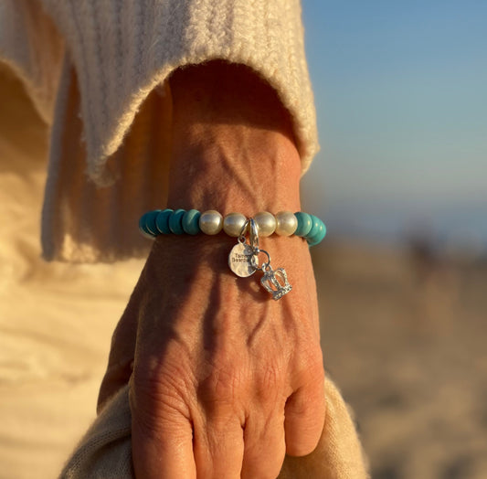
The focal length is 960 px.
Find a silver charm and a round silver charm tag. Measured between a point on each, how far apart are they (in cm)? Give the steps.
Silver charm: at (250, 262), depth ≈ 38.1 cm
Round silver charm tag: at (241, 260), depth ≈ 38.1 cm
Gap in the image plane ≈ 0.4 cm
Depth gap = 38.1 - 38.1 = 0.0 cm
Distance = √(gap in the image plane² + depth gap²) = √(0.4² + 0.0²) = 0.4 cm
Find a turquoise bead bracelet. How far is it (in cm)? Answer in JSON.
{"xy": [230, 223], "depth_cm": 38.1}
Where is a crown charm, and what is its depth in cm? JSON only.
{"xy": [276, 282], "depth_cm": 38.1}
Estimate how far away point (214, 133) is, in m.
0.400
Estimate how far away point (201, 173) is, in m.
0.394
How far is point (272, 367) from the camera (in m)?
0.371
